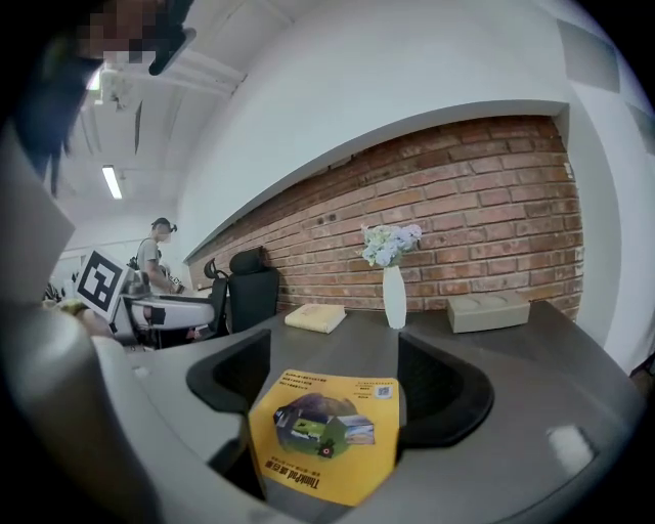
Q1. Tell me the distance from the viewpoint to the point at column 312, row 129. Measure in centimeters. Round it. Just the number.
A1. 53

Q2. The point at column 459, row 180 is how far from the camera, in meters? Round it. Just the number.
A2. 0.42

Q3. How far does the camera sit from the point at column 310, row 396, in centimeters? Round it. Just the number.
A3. 27

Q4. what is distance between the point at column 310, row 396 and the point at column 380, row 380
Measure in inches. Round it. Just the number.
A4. 6

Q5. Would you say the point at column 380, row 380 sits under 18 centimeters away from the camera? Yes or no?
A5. no

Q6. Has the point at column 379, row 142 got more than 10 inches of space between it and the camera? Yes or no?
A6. yes

